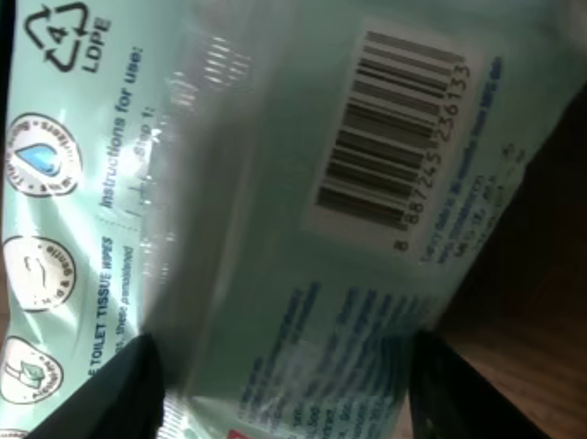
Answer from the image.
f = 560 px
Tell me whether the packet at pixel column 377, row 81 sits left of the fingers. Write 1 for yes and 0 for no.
0
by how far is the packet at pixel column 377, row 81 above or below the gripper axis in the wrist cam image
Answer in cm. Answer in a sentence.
Offset is 5.2cm up.
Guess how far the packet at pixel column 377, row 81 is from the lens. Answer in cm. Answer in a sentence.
I'd say 7.3cm.
